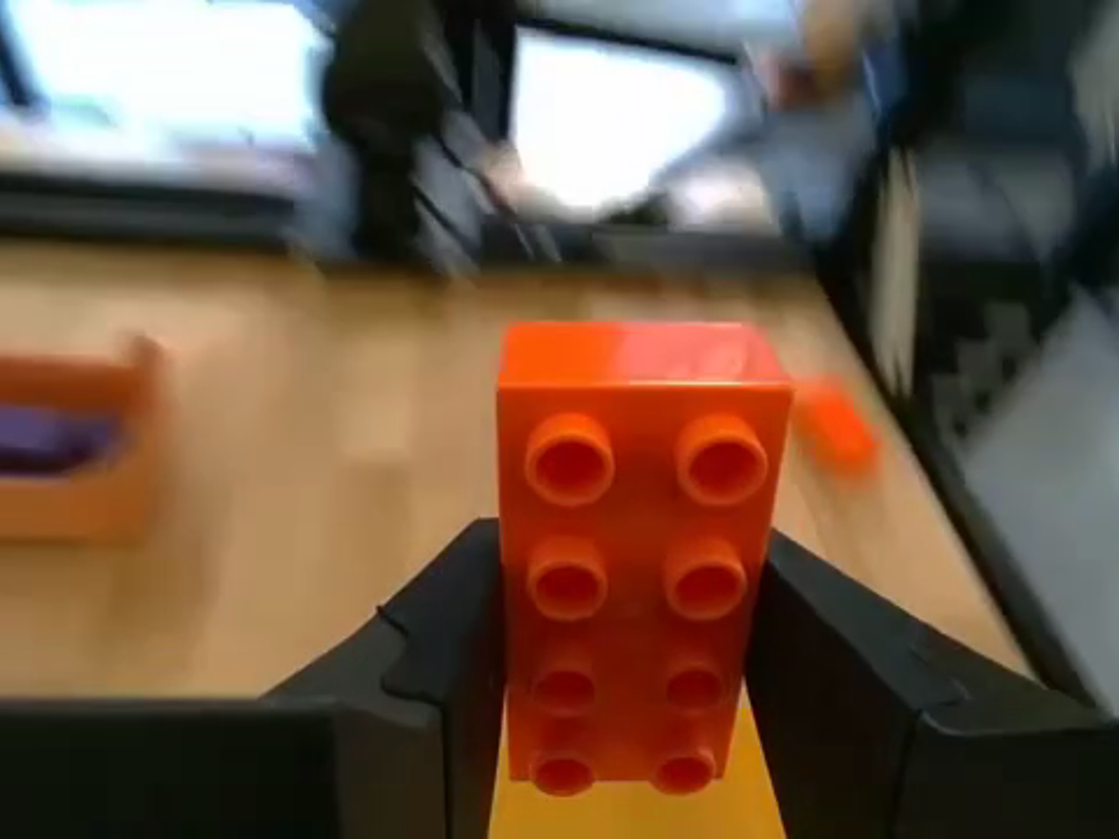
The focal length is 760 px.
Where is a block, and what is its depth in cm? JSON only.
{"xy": [639, 404], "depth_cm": 8.0}
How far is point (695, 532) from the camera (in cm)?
8.7
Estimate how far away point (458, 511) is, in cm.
42.3
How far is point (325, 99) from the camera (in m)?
0.47
